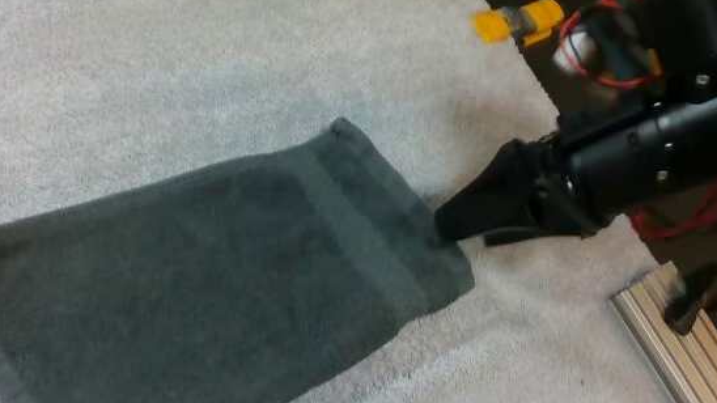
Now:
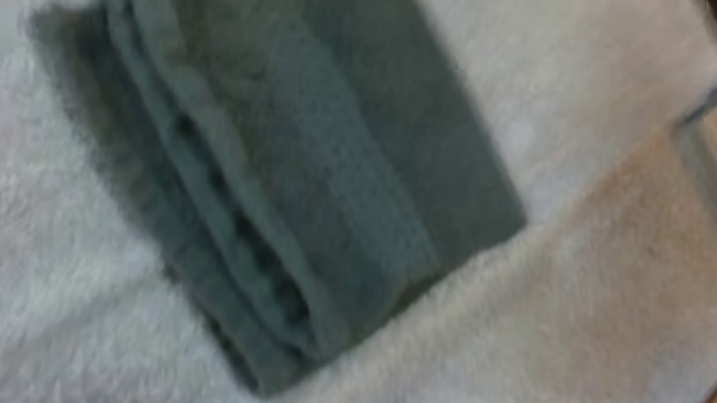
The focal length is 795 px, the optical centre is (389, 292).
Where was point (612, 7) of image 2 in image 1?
hidden
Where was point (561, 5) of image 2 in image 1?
hidden
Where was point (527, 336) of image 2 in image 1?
out of view
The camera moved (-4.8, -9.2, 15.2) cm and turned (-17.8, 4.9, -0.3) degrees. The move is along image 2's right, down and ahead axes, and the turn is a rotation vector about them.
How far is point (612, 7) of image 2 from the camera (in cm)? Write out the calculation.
Same point in image 1: hidden, so can't triangulate
Depth ≈ 43.7 cm
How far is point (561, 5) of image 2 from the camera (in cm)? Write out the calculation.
Same point in image 1: hidden, so can't triangulate
Depth ≈ 41.0 cm
